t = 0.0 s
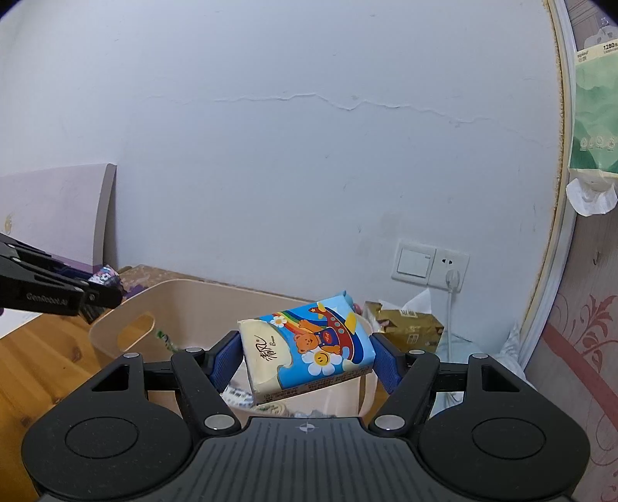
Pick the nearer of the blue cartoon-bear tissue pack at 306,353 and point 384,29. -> The blue cartoon-bear tissue pack at 306,353, it seems.
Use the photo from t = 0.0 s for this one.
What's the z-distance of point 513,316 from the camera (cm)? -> It's roughly 59.9cm from the lens.
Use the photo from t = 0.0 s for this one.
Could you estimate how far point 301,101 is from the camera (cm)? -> I'd say 55.0cm.
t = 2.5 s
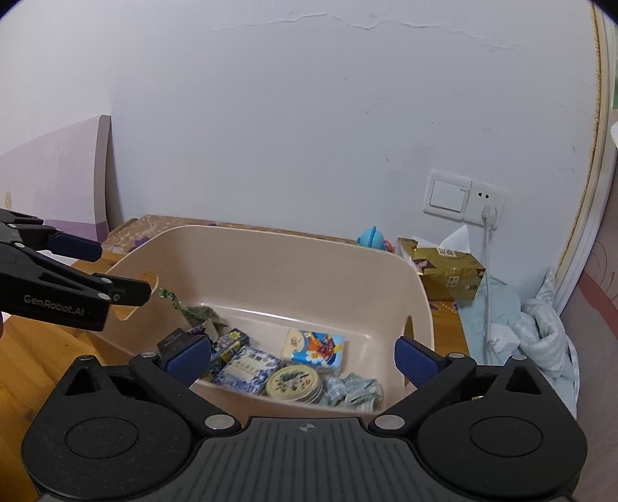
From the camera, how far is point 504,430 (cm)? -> It's about 4.6cm away.
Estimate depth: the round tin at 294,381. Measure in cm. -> 26.3cm.
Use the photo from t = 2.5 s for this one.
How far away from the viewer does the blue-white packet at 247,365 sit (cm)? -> The depth is 28.0cm.
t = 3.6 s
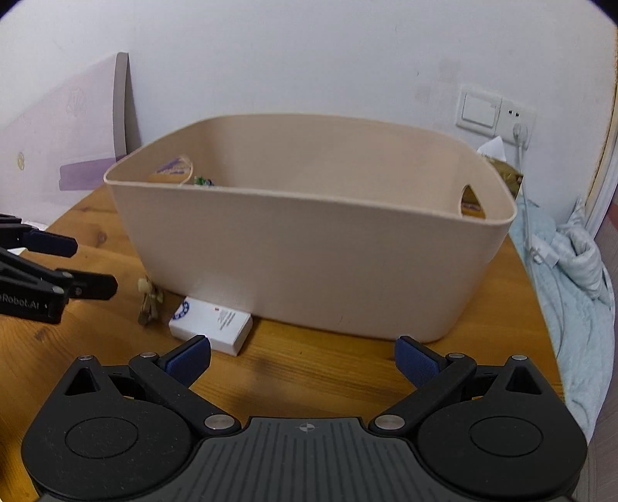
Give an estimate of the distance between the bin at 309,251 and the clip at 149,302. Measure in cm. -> roughly 15.9cm
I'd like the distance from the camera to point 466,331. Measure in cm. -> It's roughly 21.5cm from the lens.
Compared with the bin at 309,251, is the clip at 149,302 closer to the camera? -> no
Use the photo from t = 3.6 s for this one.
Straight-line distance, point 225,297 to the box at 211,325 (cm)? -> Roughly 2.4cm in a straight line.
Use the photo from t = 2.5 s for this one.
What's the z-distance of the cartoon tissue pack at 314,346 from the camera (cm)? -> Somewhere near 31.0cm.
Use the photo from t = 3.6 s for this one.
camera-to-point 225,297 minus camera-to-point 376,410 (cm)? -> It's 3.8cm deeper.
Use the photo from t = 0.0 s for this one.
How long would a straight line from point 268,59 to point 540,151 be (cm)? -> 67.2cm or so.
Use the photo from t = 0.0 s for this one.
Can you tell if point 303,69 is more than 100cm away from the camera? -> no
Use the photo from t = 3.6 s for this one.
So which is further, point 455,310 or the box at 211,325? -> It would be the box at 211,325.
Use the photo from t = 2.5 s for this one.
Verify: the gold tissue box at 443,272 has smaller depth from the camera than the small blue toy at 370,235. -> yes
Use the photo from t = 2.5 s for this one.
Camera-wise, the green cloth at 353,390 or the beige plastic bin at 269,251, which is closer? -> The green cloth is closer.
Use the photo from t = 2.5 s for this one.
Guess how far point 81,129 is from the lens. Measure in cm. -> 53.7cm or so.
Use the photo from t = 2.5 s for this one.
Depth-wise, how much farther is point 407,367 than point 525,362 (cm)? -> The gap is 4.3cm.
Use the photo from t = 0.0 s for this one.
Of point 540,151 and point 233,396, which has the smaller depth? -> Going with point 233,396.
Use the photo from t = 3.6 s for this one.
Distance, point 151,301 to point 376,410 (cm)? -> Straight line: 20.0cm.
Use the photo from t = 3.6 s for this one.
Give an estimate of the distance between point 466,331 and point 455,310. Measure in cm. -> ~6.0cm
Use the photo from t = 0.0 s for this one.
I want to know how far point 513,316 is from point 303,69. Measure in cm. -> approx 78.7cm
